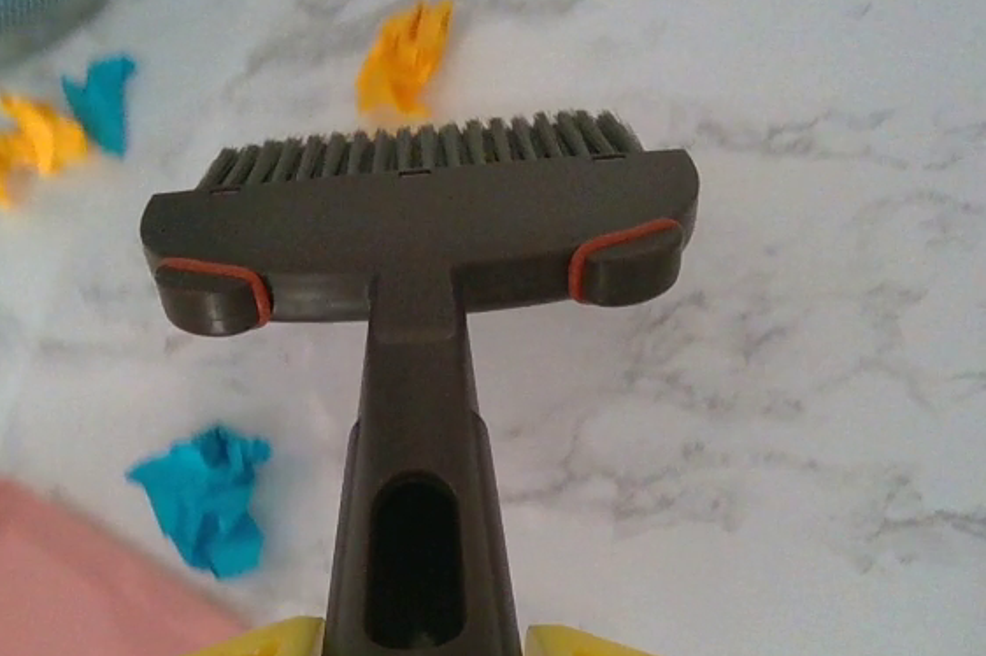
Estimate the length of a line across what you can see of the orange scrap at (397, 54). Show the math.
True size ≈ 3.0 cm
Opposite edges: (373, 48), (439, 66)
Size in pixels = √((439 − 373)² + (66 − 48)²) = 68 px
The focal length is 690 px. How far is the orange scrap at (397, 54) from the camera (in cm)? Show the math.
Depth = focal length × true size ÷ size in pixels = 690 × 3.0 ÷ 68 = 30.4 cm
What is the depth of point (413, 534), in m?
0.094
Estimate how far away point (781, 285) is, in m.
0.276
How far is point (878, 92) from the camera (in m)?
0.290
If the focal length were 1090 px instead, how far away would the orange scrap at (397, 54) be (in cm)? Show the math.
Depth = focal length × true size ÷ size in pixels = 1090 × 3.0 ÷ 68 = 48.1 cm
